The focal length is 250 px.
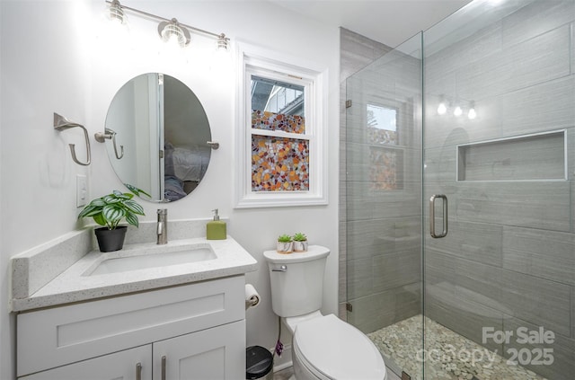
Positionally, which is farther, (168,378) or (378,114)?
(378,114)

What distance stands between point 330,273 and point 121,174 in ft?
4.90

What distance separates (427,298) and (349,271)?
1.74 ft

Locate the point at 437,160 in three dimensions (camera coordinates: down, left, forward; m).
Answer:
(-0.20, -0.99, 1.63)

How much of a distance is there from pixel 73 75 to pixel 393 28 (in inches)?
82.3

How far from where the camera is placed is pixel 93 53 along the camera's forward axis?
1.23 meters

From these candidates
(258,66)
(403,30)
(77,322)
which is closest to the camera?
(77,322)

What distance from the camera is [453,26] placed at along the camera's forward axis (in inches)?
58.6

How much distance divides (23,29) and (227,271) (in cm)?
99

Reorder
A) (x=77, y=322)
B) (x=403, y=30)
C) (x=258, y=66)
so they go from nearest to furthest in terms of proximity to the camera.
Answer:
(x=77, y=322)
(x=258, y=66)
(x=403, y=30)

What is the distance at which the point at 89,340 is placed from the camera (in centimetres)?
74

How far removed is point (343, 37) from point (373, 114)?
67 cm

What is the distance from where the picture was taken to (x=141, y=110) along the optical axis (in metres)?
1.34

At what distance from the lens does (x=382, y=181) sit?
5.86 feet

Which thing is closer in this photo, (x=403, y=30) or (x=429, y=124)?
(x=429, y=124)

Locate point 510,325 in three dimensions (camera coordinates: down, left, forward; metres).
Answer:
(0.78, -1.29, 1.42)

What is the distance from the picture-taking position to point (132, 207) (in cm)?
115

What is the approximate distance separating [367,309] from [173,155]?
171 cm

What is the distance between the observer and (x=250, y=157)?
1.61 meters

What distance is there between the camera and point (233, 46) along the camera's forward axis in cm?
151

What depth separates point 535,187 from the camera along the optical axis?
1.32 meters

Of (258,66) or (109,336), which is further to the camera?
(258,66)

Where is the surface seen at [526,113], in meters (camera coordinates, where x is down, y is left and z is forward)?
(-0.43, -1.33, 1.37)
